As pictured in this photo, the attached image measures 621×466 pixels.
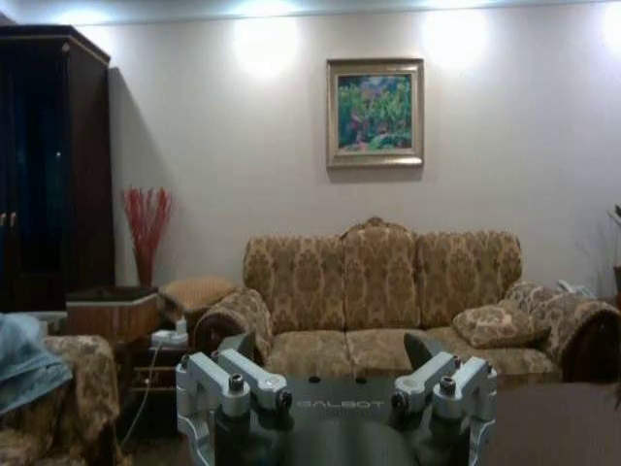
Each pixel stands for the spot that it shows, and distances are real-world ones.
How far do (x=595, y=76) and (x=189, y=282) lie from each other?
3424 millimetres

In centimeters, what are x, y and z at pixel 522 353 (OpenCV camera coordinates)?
(114.2, 49.3, 172.2)

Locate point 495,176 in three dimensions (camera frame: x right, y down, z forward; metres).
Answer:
(1.487, -0.362, 2.589)

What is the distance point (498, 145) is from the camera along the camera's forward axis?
2.586 meters

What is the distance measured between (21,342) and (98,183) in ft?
5.323

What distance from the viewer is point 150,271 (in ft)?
8.195

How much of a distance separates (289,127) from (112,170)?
153.1 centimetres

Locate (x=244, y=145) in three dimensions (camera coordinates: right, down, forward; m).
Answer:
(-0.594, -0.561, 2.627)

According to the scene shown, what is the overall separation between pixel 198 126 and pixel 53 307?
57.41 inches

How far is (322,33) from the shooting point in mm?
2602

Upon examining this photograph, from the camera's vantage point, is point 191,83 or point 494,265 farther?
point 191,83

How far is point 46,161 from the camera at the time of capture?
2.241 m

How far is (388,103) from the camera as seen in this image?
259.2 cm

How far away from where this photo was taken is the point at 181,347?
181.5 cm

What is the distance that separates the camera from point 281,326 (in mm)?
2229

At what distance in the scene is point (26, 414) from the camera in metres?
1.067

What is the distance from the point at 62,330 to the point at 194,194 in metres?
1.139

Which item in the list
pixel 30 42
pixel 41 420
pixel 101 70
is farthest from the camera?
pixel 101 70

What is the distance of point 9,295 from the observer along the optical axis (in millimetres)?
2234

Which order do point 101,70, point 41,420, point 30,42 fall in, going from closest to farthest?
point 41,420
point 30,42
point 101,70

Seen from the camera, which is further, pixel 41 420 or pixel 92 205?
pixel 92 205

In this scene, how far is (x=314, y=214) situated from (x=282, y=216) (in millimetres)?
267
